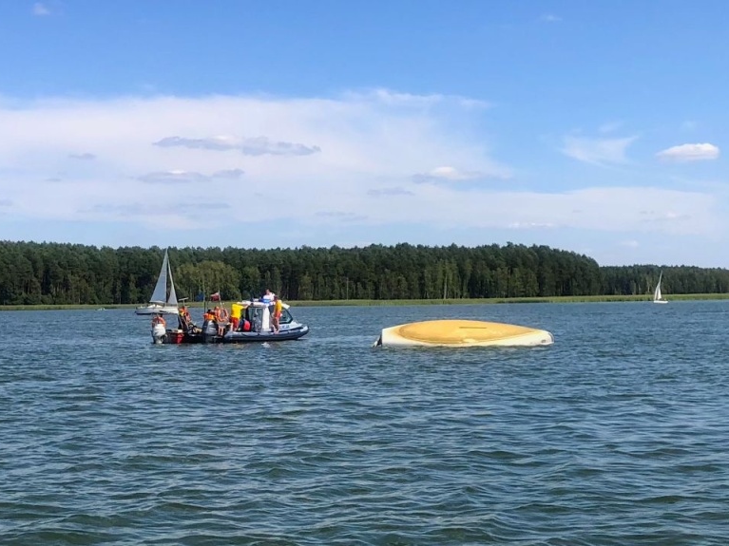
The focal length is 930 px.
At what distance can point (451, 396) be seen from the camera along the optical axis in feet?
86.6

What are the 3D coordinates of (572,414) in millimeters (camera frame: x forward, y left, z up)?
(22633, -5036, -3428)

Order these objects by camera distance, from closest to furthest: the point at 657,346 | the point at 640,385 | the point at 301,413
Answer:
the point at 301,413 < the point at 640,385 < the point at 657,346

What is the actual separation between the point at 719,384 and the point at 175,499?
21127mm

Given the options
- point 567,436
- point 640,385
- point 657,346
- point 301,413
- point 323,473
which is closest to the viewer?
point 323,473

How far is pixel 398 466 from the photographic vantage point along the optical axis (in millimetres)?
16206

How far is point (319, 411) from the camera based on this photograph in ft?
77.1

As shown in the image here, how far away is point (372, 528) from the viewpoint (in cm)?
1238

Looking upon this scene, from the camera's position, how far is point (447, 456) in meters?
17.1

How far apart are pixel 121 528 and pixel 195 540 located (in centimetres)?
124

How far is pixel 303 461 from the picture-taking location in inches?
664

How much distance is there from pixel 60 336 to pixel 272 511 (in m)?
58.2

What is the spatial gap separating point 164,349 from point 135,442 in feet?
98.1

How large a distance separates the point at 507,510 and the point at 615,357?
1189 inches

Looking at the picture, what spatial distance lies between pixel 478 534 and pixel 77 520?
5502mm

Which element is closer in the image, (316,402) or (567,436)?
(567,436)

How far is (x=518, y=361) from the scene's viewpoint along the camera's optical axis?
127 feet

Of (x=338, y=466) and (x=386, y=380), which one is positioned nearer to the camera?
(x=338, y=466)

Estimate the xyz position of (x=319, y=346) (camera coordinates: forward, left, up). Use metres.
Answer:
(51.61, 2.47, -4.05)

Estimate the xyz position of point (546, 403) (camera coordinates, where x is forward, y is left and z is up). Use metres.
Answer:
(24.74, -4.83, -3.45)

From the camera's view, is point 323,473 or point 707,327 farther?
point 707,327

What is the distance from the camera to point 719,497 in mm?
13907

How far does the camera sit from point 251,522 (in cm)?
1274
